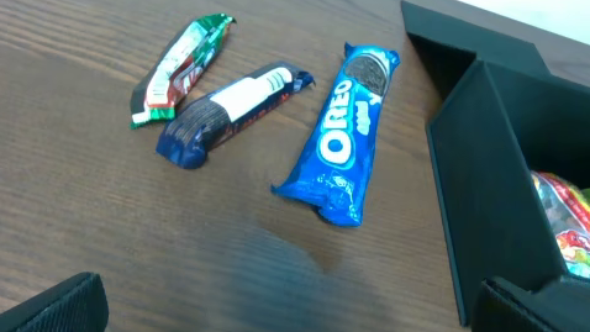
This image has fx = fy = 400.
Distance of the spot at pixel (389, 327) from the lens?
0.237 m
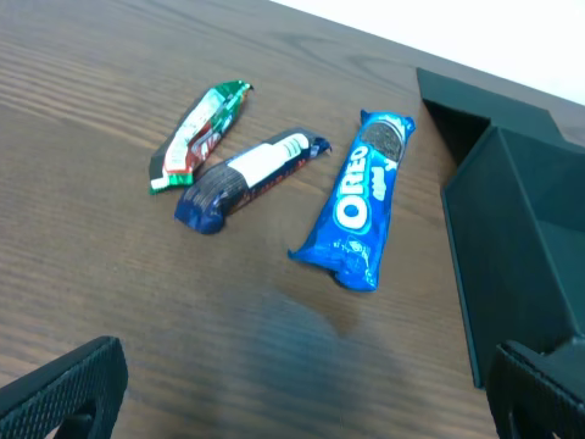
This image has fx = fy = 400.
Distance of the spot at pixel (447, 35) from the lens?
0.565 m
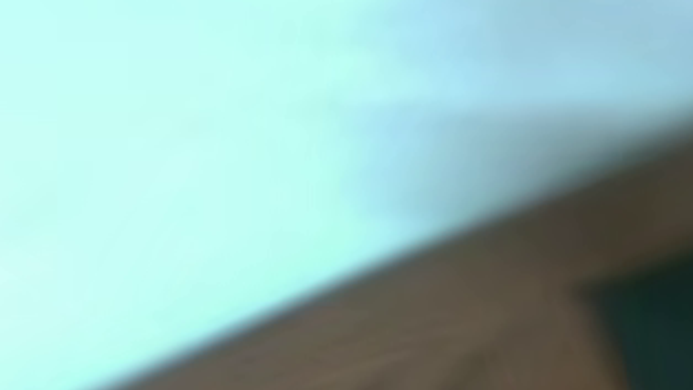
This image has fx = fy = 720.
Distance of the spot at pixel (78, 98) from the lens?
0.391 m
